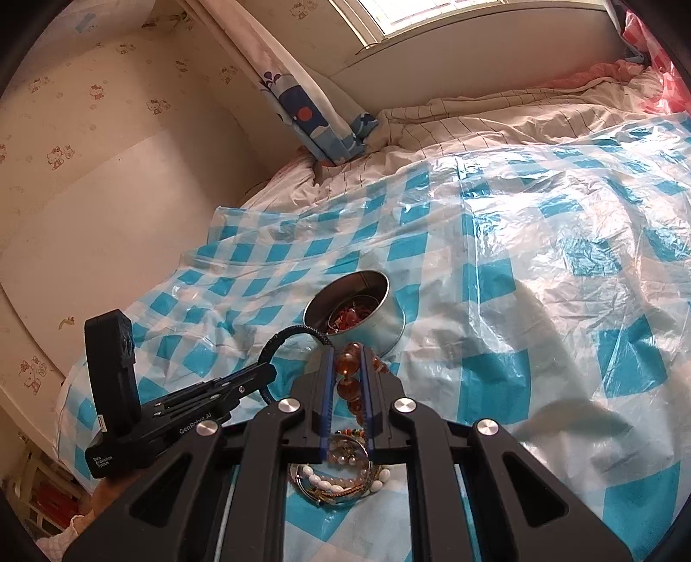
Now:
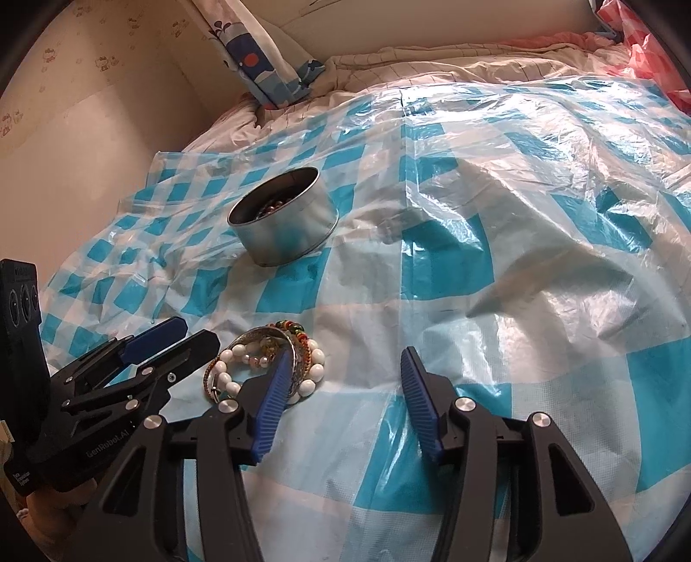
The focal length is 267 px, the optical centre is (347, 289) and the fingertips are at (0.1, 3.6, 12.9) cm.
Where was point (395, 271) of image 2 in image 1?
[453, 399]
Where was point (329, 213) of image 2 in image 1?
[397, 319]
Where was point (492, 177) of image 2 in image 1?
[544, 312]
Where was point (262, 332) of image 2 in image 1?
[340, 437]
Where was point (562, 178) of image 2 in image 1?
[606, 302]
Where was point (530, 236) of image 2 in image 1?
[562, 385]
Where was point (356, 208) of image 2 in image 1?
[421, 317]
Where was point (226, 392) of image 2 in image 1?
[308, 480]
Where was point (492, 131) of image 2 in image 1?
[547, 233]
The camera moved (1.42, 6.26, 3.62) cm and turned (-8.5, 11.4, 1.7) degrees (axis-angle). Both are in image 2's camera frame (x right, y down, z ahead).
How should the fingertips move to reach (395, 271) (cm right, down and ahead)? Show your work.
In image 1: (453, 399)
Lens distortion: too large to triangulate
Depth by eye: about 16.0 cm
Right of the camera = (x - centre x) * depth / focal length = (395 - 347) * 16.0 / 267 = 2.9 cm
Down from the camera = (y - centre y) * depth / focal length = (271 - 289) * 16.0 / 267 = -1.1 cm
Offset = (right, down, depth) - fingertips = (2.9, -1.1, 16.0) - (0.1, 3.6, 12.9) = (2.8, -4.7, 3.1) cm
Between the fingers? no
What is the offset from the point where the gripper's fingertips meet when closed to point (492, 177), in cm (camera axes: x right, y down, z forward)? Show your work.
In image 1: (544, 312)
Lens distortion: too large to triangulate
Depth by eye: about 15.1 cm
Right of the camera: about 10.0 cm
Down from the camera: about -7.7 cm
Offset = (right, down, depth) - fingertips = (10.0, -7.7, 15.1) - (0.1, 3.6, 12.9) = (9.9, -11.3, 2.2) cm
Between the fingers? no
